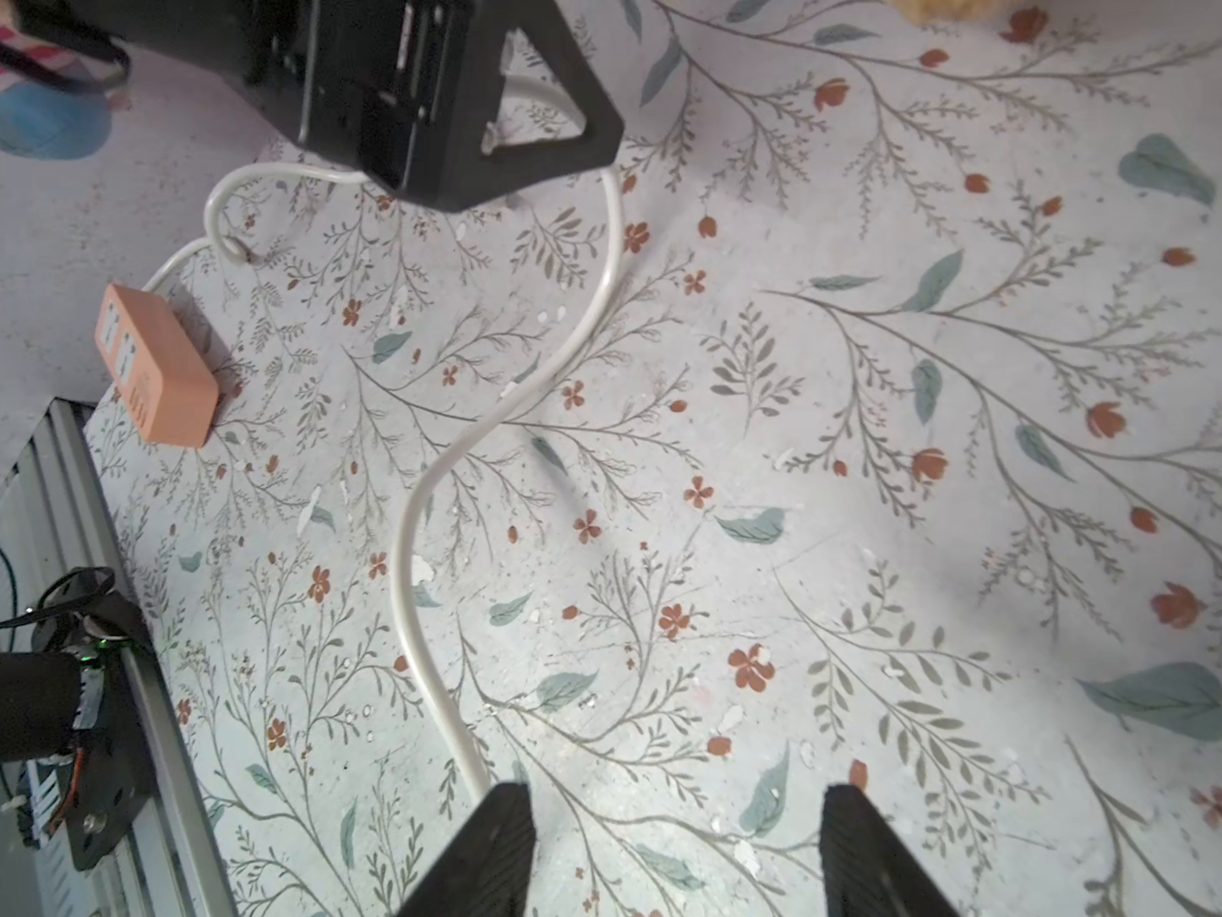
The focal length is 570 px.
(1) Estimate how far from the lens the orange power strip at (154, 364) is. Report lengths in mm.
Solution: about 391 mm
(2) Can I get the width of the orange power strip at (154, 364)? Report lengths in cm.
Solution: about 6.4 cm
